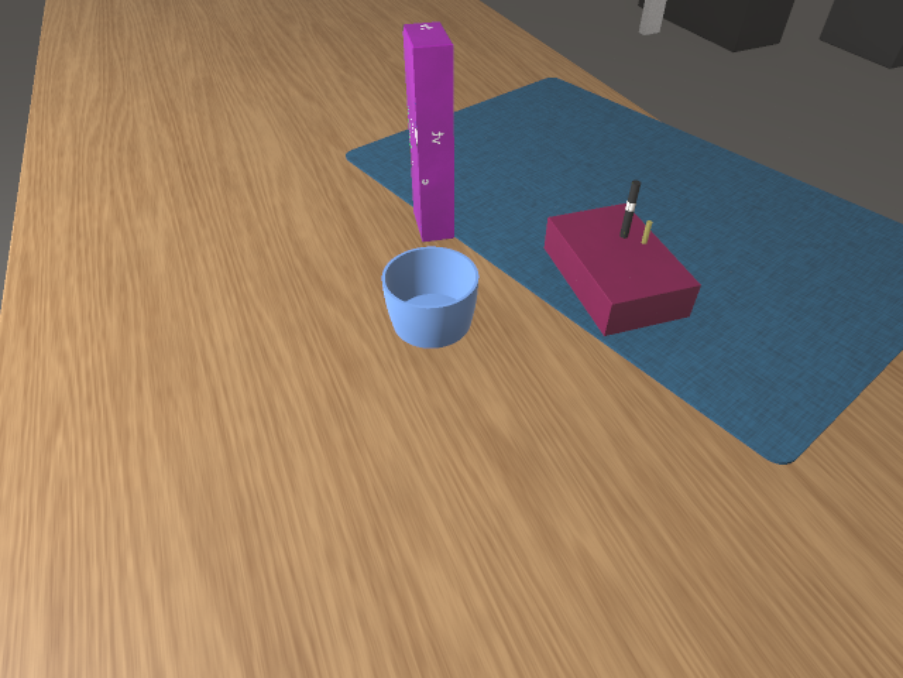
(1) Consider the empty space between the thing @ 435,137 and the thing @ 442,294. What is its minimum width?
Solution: 61 mm.
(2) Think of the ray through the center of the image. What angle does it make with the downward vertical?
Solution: 45 degrees.
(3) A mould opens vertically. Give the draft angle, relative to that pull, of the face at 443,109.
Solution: 0 degrees.
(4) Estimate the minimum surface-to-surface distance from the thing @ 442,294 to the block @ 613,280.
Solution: 81 mm.
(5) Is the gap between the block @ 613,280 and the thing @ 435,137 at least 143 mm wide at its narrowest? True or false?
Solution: False.
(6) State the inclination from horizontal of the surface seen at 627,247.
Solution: 0 degrees.
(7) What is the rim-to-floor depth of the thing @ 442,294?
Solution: 41 mm.
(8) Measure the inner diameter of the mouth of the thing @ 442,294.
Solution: 64 mm.
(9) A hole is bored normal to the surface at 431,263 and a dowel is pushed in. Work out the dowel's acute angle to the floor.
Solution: 4 degrees.
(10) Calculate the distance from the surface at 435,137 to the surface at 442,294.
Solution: 119 mm.
